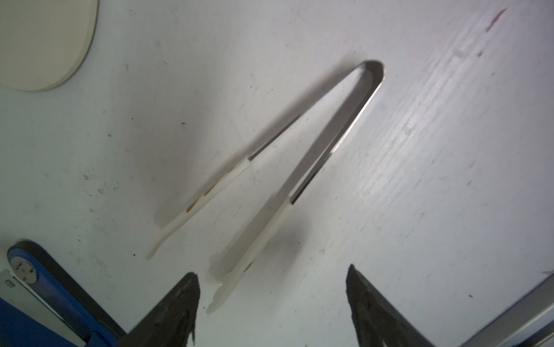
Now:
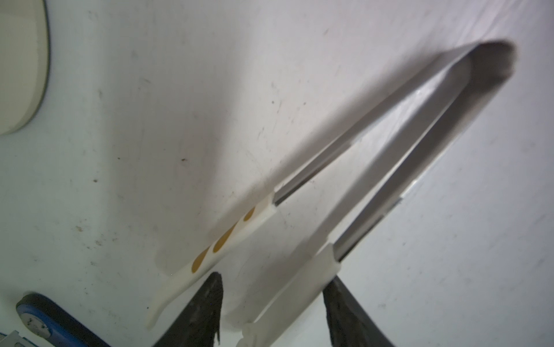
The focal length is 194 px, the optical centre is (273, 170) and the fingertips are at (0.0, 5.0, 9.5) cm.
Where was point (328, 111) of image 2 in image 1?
[287, 97]
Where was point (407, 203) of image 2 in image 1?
[337, 166]
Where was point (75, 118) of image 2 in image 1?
[102, 84]
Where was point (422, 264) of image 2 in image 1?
[348, 215]
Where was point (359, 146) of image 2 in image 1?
[307, 123]
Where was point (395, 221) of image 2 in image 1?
[330, 180]
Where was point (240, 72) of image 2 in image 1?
[230, 64]
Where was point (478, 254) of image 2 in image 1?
[384, 207]
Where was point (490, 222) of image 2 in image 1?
[389, 183]
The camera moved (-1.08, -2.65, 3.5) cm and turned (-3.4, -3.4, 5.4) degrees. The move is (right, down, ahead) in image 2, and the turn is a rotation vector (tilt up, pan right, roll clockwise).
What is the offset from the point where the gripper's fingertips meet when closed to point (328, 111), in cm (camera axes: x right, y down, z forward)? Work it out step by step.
Same point in image 1: (287, 97)
Lens distortion: small
With the camera's turn undone = (287, 97) rotated by (3.4, 3.4, -5.4) degrees = (291, 82)
Shift in x = 291 - 328 = -37 px
Pixels from centre = 291 - 273 = 18 px
Depth = (focal length · move right - pixels from centre · move ahead) / shift = (194 · (-1.08) - 18 · 3.5) / (-37) = (-209.52 - 63) / (-37) = -272.52 / (-37) = 7.4 cm
Right of the camera = (x - centre x) · depth / focal length = (328 - 273) · 7.4 / 194 = 2.1 cm
Down from the camera = (y - centre y) · depth / focal length = (111 - 170) · 7.4 / 194 = -2.3 cm
From the fingertips = (right, down, depth) - fingertips = (2.1, -2.3, 7.4) - (0.0, 5.0, 9.5) = (2.1, -7.3, -2.1) cm
Between the fingers? no
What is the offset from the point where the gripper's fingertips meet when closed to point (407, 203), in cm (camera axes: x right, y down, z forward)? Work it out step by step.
Same point in image 1: (337, 166)
Lens distortion: small
With the camera's turn undone = (337, 166) rotated by (3.4, 3.4, -5.4) degrees = (349, 148)
Shift in x = 349 - 407 = -58 px
Pixels from centre = 349 - 273 = 76 px
Depth = (focal length · move right - pixels from centre · move ahead) / shift = (194 · (-1.08) - 76 · 3.5) / (-58) = (-209.52 - 266) / (-58) = -475.52 / (-58) = 8.2 cm
Right of the camera = (x - centre x) · depth / focal length = (407 - 273) · 8.2 / 194 = 5.7 cm
Down from the camera = (y - centre y) · depth / focal length = (203 - 170) · 8.2 / 194 = 1.4 cm
From the fingertips = (right, down, depth) - fingertips = (5.7, 1.4, 8.2) - (0.0, 5.0, 9.5) = (5.7, -3.6, -1.3) cm
Between the fingers? no
